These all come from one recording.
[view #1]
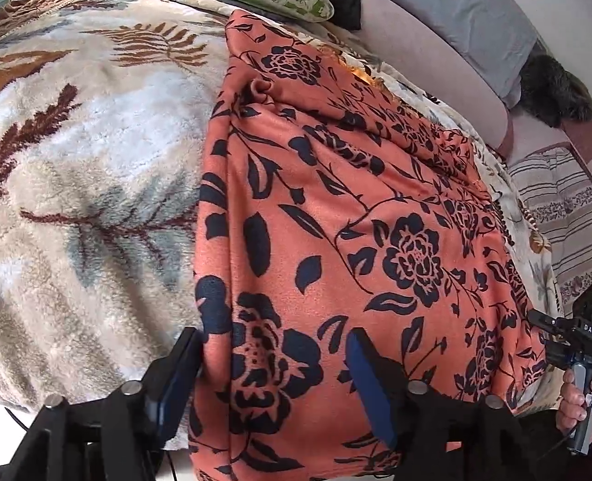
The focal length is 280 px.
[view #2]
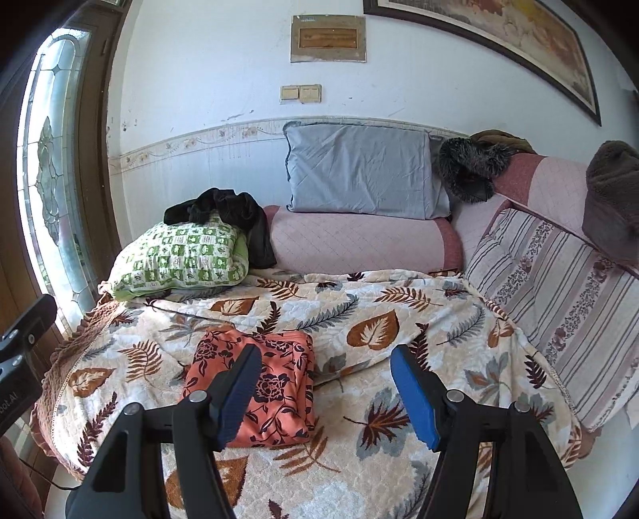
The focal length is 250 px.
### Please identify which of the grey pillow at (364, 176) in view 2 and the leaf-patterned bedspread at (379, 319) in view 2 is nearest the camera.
the leaf-patterned bedspread

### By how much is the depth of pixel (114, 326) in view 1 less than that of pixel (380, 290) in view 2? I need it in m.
0.659 m

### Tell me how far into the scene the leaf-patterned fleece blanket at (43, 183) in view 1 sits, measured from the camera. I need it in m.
~0.095 m

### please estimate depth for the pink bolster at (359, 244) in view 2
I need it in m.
~0.819 m

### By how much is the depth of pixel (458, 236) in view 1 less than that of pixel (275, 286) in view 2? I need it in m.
0.552 m

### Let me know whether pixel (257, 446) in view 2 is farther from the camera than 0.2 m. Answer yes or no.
yes

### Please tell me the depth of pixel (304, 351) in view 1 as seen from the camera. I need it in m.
~0.127 m

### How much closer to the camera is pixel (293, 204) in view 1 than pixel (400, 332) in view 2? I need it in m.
0.434 m

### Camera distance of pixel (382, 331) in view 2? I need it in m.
~0.599 m

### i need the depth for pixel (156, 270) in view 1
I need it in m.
~0.113 m

